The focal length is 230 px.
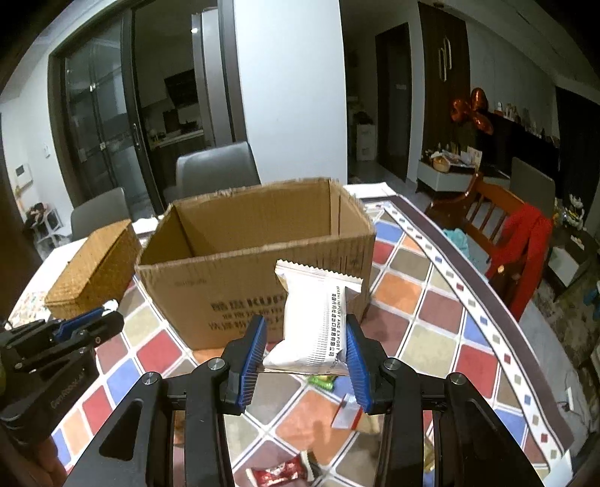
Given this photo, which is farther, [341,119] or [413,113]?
[413,113]

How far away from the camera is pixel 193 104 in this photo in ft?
8.812

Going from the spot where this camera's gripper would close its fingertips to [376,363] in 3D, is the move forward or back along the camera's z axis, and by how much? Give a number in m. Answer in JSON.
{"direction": "back", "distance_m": 0.050}

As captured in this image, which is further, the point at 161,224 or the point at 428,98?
the point at 428,98

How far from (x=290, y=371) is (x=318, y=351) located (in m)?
0.017

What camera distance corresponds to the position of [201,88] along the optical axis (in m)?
1.117

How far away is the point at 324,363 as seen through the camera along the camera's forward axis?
0.096 metres

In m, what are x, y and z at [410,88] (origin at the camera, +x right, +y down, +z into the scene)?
(1.217, -1.928, 1.885)

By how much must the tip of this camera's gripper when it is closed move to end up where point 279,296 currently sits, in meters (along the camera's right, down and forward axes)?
(-0.024, 0.000, 0.092)

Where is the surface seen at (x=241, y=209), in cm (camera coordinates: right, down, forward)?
(-8.7, -6.7, 31.1)

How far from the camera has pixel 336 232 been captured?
330 mm

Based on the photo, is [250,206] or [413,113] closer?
[250,206]

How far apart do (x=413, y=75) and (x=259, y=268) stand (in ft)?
9.217

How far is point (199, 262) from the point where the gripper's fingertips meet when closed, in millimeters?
107

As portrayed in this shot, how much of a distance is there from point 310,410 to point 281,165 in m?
1.339

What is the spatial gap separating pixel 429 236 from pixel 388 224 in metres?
0.097

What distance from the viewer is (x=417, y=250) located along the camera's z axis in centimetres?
40.6

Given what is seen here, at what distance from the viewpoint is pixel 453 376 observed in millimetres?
66

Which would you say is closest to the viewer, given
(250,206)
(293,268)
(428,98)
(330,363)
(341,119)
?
(330,363)

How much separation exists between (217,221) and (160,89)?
3.720 metres

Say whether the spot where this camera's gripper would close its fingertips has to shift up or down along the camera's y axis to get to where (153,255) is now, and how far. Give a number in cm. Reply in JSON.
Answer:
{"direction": "up", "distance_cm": 3.9}

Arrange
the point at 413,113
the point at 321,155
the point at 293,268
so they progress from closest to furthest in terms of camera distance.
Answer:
the point at 293,268 < the point at 321,155 < the point at 413,113

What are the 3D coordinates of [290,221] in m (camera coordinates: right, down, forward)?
(-0.020, -0.053, 0.336)

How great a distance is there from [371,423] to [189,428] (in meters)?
0.213

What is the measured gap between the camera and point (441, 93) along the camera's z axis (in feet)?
5.274

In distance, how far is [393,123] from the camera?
258.8 centimetres

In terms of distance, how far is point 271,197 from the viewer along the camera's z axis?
308 millimetres
